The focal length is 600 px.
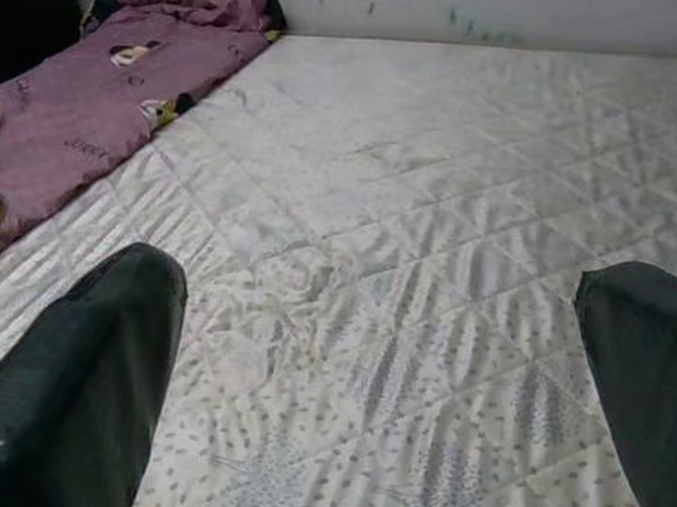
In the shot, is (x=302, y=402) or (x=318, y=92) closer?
(x=302, y=402)

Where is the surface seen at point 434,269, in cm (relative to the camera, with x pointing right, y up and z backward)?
(11.8, -1.9, -74.6)

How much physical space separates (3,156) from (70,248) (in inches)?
11.78

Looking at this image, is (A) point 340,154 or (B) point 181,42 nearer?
(A) point 340,154

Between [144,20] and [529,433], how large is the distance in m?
1.323

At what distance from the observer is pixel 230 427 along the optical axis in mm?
575

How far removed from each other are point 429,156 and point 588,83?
1.435 feet

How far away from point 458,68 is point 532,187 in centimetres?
47.5

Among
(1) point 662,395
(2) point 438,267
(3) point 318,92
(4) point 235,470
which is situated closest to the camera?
(1) point 662,395

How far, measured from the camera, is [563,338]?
649 mm

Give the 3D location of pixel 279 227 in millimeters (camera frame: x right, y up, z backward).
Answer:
(-80, 35, -835)

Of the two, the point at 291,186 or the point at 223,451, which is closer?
the point at 223,451

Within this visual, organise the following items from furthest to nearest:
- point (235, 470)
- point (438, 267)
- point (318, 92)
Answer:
point (318, 92)
point (438, 267)
point (235, 470)

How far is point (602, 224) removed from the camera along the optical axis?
2.657 ft

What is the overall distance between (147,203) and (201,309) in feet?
0.878

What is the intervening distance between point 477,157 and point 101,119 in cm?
65.7

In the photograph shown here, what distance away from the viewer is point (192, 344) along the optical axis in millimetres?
663

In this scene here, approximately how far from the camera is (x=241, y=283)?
29.27 inches

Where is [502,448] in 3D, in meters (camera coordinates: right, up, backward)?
(0.147, -0.175, -0.545)

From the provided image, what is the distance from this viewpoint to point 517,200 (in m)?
0.861

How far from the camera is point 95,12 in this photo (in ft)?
4.968

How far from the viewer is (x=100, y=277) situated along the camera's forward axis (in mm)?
83

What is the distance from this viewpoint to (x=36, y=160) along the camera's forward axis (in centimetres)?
97.9
